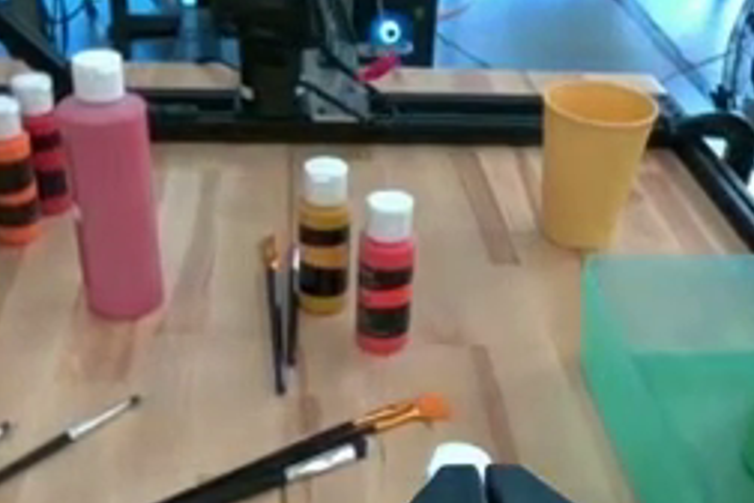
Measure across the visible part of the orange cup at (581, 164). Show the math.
True span ≈ 6.7 cm
Endpoints: (543, 164), (638, 164)
Span in the image = 638 - 543 = 95 px
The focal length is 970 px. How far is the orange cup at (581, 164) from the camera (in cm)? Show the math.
Distance = focal length × true span / span in the image = 970 × 6.7 / 95 = 68.4 cm
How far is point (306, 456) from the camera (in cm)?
52.1
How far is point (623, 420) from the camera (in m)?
0.526
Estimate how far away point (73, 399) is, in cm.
54.9
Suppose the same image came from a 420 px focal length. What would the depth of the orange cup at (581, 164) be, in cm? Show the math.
Distance = focal length × true span / span in the image = 420 × 6.7 / 95 = 29.6 cm
